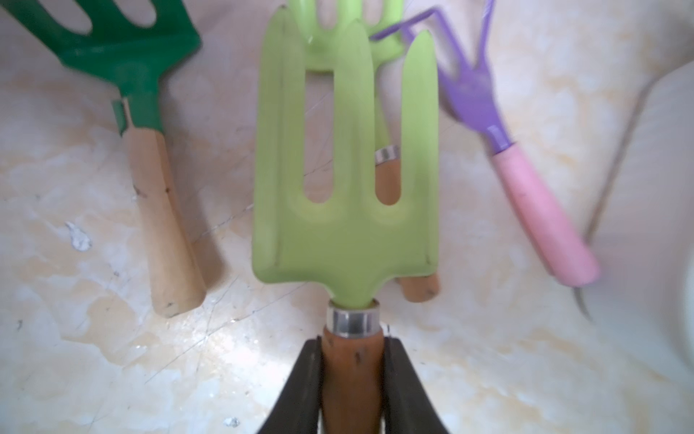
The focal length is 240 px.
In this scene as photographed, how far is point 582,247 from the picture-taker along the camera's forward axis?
0.163m

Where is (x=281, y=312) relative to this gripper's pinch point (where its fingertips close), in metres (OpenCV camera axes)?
(-0.042, 0.005, 0.052)

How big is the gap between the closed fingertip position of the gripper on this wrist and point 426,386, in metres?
0.100

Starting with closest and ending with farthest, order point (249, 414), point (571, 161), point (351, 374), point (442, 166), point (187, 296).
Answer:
point (351, 374)
point (187, 296)
point (249, 414)
point (442, 166)
point (571, 161)

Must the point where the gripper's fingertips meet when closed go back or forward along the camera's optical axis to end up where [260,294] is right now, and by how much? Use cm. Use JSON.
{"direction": "forward", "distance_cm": 5.1}

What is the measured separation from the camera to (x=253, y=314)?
0.145 meters

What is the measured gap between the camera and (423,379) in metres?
0.161

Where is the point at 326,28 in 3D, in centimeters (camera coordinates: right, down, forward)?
(-1.6, -11.7, 16.4)

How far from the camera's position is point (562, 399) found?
0.179 m

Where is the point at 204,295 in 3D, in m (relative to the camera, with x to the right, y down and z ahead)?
(-0.074, 0.038, 0.124)

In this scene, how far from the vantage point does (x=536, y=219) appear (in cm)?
16.5

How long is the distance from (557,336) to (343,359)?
0.197 meters

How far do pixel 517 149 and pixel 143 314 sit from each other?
9.68 inches

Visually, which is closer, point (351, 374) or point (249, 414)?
point (351, 374)

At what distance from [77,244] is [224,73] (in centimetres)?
12.0

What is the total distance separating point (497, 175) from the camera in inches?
7.14

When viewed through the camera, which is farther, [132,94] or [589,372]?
[589,372]

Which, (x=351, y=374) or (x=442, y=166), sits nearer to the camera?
(x=351, y=374)

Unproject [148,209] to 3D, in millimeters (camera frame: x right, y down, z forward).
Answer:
(-99, -2, 118)

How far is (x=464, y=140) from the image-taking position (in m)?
0.178

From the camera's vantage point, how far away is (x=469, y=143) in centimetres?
17.9

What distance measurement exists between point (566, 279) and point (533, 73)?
5.88 inches

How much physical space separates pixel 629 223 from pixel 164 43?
0.311 m

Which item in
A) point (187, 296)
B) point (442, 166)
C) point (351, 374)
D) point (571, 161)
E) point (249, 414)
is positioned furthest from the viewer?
point (571, 161)

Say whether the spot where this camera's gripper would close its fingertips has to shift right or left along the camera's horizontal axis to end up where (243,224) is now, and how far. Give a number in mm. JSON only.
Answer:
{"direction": "left", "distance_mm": 64}

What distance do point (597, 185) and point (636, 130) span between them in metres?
0.053

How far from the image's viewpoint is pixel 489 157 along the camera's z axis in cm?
18.1
